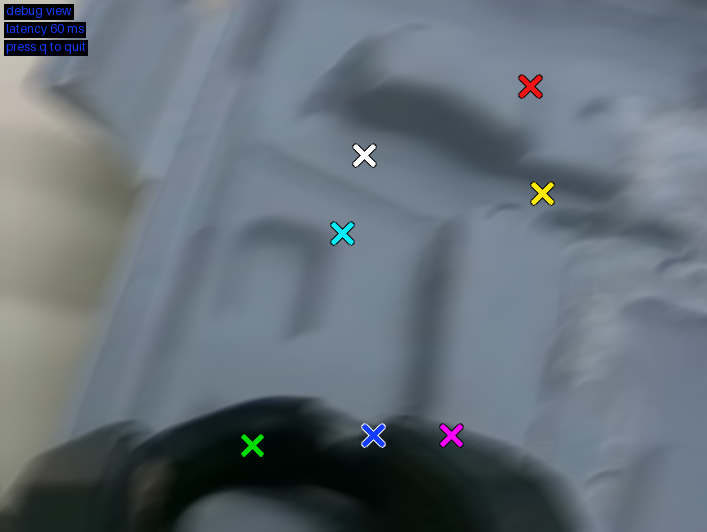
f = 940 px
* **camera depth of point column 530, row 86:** 16.9 cm.
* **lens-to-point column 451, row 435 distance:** 9.5 cm.
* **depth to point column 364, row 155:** 15.7 cm.
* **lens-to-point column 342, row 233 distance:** 14.4 cm.
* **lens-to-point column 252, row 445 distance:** 10.4 cm.
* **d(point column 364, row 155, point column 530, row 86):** 3.3 cm.
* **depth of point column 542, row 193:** 16.1 cm.
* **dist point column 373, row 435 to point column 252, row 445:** 1.4 cm.
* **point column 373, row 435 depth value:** 10.5 cm.
